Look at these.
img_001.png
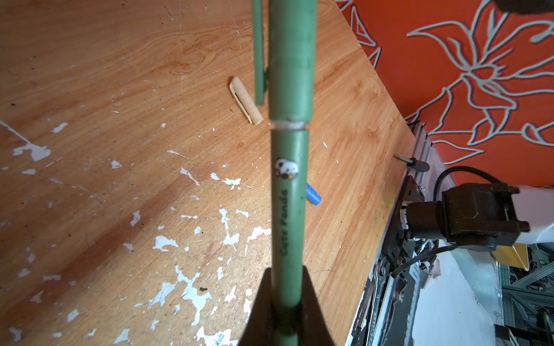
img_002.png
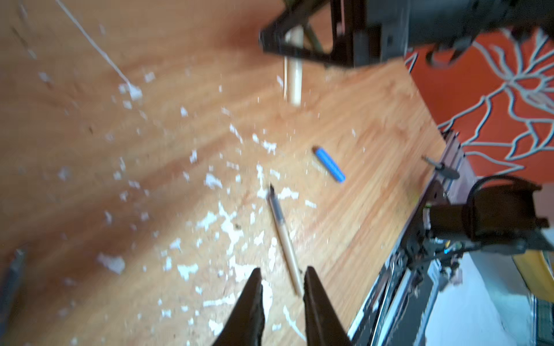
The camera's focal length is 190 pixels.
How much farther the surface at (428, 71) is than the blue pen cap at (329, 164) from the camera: twenty-five centimetres.
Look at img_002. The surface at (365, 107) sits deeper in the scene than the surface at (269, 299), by fifteen centimetres.
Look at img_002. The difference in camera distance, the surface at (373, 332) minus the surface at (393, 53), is sixteen centimetres.
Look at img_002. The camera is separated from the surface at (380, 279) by twenty-nine centimetres.
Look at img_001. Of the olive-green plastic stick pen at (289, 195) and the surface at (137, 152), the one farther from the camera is the surface at (137, 152).
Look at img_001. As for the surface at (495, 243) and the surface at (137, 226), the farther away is the surface at (495, 243).
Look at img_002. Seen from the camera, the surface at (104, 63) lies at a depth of eighteen centimetres.
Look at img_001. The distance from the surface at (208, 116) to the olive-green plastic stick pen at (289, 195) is nineteen centimetres.
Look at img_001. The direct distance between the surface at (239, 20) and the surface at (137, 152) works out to twenty-one centimetres.
